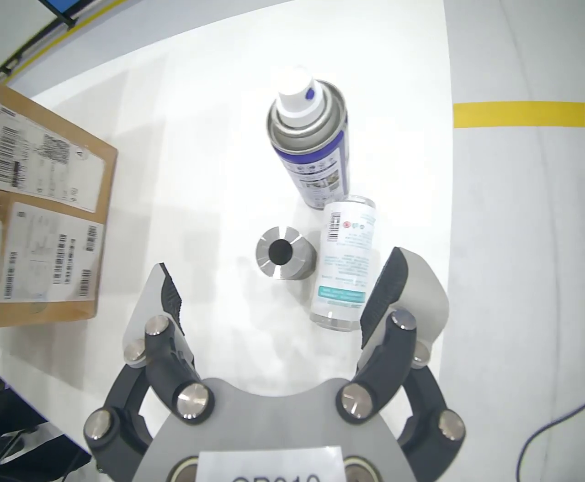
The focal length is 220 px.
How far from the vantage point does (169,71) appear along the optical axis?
29.9cm

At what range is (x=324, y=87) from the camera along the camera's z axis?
0.352 ft

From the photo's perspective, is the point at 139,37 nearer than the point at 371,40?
No

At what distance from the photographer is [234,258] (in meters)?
0.225

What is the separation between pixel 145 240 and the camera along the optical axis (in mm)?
266

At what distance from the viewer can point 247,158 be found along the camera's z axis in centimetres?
23.9

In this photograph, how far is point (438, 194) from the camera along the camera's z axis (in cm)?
17.9

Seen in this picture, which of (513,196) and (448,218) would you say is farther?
(513,196)

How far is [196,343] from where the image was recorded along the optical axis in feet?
0.734

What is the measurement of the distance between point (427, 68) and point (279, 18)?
0.634 feet

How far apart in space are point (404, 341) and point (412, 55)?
0.269 metres

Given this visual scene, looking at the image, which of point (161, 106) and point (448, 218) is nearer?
point (448, 218)

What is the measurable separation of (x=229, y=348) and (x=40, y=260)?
0.218m

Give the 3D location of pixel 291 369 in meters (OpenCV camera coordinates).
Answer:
(0.004, 0.111, 0.192)

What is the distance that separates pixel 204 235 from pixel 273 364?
14.5cm

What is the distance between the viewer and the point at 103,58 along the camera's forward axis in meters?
1.439

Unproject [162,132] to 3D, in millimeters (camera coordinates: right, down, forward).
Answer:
(-164, -143, 284)

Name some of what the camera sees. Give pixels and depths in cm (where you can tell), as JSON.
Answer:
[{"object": "small slotted metal cylinder", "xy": [286, 259], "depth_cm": 16.5}, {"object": "clear labelled bottle", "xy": [347, 261]}, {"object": "blue-and-white spray can", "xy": [310, 140], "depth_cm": 11.6}]
